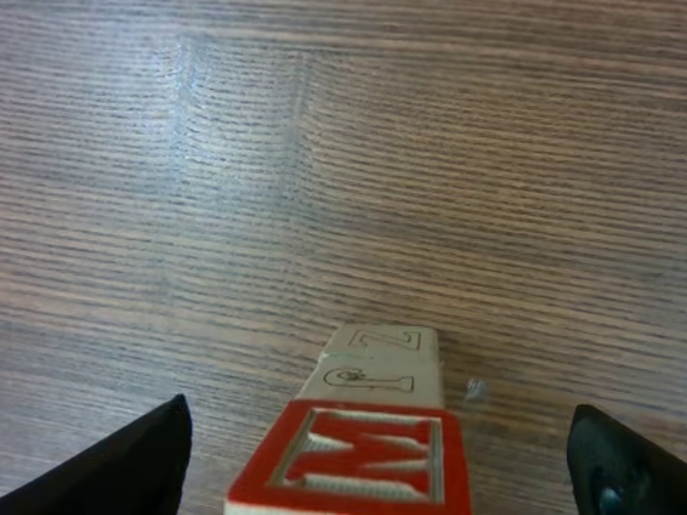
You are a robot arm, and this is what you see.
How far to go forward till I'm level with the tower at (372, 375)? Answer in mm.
9 millimeters
